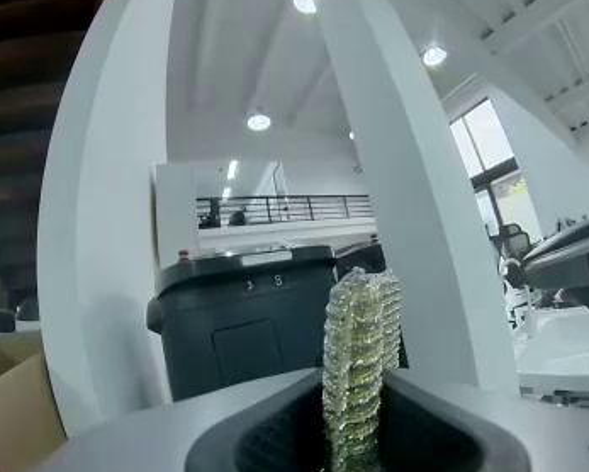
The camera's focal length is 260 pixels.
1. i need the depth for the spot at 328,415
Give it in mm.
81 mm from the camera.
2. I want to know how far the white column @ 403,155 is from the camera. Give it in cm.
Approximately 65.1 cm.
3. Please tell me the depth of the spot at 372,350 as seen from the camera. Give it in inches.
3.1 in, roughly.
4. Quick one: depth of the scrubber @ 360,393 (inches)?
I'd say 3.1 in.
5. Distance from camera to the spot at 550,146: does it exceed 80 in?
yes
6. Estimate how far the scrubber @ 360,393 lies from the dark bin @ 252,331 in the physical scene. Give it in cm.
Just about 60.8 cm.
